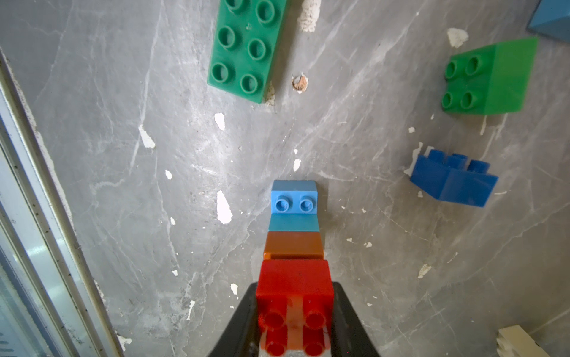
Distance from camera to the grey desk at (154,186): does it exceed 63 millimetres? Yep.
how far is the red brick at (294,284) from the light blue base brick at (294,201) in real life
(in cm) Approximately 5.9 centimetres.
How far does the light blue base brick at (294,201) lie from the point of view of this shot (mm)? Approximately 135 millimetres.
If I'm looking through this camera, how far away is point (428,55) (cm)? Approximately 12.6 centimetres.
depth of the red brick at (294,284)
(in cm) Approximately 8.2 centimetres.
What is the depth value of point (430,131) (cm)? Approximately 14.1 centimetres.
